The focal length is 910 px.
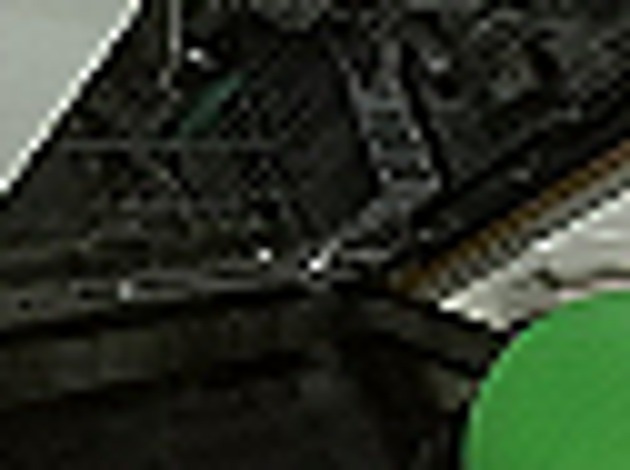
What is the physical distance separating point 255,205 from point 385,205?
0.18 m

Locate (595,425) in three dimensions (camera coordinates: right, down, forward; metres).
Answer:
(0.037, 0.025, 0.119)

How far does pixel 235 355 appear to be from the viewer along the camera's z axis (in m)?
0.94

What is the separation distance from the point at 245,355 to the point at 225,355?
2.5cm

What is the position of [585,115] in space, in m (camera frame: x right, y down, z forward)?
(0.264, -0.117, 0.873)

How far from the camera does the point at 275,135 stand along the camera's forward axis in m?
1.06

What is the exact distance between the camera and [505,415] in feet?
0.45

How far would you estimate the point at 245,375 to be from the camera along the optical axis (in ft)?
3.09

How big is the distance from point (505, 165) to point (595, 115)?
12.1 cm

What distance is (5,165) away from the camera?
407 millimetres

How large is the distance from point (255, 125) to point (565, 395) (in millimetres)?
968

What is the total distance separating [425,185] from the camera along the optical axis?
0.97m

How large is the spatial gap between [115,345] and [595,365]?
2.476ft

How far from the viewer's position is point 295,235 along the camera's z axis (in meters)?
1.06

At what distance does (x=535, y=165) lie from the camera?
0.94m

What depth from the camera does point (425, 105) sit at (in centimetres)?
104.7

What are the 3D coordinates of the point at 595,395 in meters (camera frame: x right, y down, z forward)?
(0.039, 0.022, 0.124)
